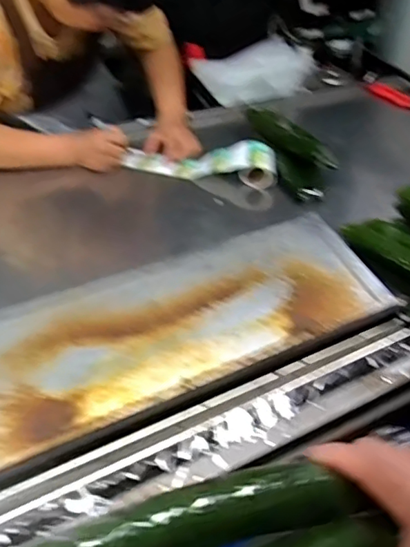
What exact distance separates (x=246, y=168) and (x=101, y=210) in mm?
309

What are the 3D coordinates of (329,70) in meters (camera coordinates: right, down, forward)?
(0.351, -0.571, 1.414)

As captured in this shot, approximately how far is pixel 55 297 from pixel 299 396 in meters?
0.280

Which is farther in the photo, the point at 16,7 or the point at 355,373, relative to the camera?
the point at 16,7

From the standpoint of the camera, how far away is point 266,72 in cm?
141.9

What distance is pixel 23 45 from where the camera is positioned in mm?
989

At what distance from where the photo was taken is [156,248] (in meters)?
0.948

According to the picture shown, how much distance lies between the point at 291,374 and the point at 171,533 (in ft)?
0.800

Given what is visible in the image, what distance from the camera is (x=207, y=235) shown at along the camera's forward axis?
901 mm

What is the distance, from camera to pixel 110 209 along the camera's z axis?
1076 mm

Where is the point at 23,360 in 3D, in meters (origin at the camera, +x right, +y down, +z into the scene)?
(-0.173, 0.082, 0.534)

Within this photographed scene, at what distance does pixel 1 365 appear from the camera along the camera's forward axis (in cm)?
53.1

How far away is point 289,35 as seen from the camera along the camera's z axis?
59.63 inches

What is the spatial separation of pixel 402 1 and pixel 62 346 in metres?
1.339

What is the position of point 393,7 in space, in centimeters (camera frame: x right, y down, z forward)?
(53.8, -76.1, 140.2)

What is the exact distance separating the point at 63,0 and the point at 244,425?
747 mm

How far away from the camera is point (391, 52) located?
1.533 m

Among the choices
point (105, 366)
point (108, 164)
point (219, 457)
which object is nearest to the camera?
point (219, 457)

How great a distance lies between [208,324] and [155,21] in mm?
803

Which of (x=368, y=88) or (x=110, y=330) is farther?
(x=368, y=88)

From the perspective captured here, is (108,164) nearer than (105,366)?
No

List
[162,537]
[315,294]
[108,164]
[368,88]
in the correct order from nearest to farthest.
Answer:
[162,537], [315,294], [108,164], [368,88]

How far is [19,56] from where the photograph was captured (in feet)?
3.162
